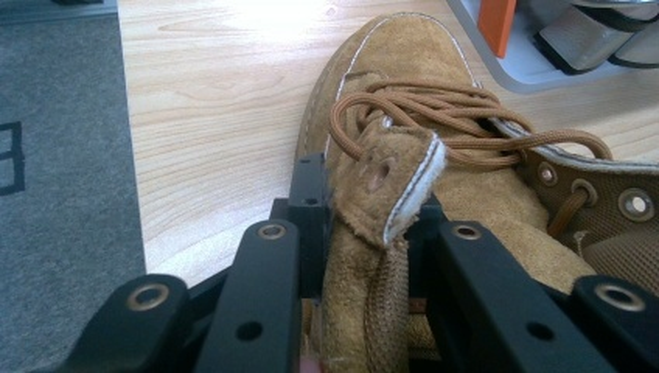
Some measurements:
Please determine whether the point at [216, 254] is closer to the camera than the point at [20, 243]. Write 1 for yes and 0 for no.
1
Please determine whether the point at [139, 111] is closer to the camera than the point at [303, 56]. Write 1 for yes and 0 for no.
1
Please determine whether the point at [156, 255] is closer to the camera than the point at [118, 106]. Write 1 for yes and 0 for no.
1
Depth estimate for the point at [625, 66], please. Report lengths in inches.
11.5 inches
